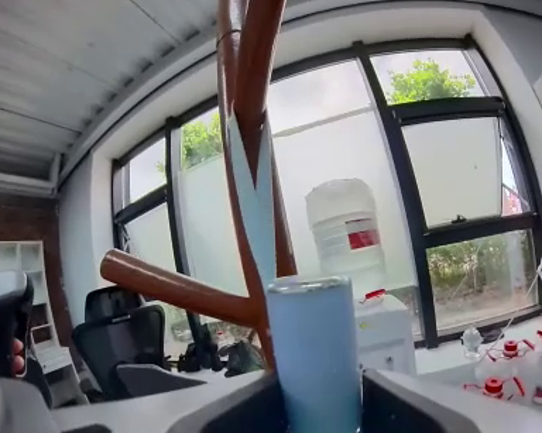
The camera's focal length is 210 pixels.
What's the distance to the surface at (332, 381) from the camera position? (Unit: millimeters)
69 millimeters.

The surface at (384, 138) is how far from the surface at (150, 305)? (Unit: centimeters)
172.8 centimeters.

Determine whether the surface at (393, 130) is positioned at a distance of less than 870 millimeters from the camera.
No.

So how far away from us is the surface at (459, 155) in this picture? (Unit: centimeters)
104.7 centimeters.

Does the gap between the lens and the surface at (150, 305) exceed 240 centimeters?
No.

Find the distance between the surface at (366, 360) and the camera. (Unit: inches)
21.9 inches.

